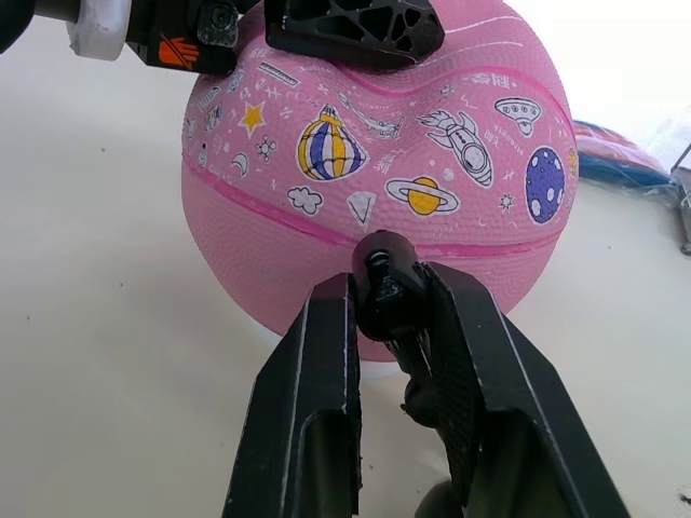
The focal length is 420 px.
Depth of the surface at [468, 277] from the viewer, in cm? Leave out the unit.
8.7
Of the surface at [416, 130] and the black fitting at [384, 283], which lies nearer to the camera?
black fitting at [384, 283]
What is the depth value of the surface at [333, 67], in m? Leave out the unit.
0.137
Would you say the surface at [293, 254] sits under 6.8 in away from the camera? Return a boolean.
True
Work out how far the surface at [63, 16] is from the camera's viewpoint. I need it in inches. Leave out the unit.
4.7
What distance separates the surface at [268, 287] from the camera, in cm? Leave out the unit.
14.1
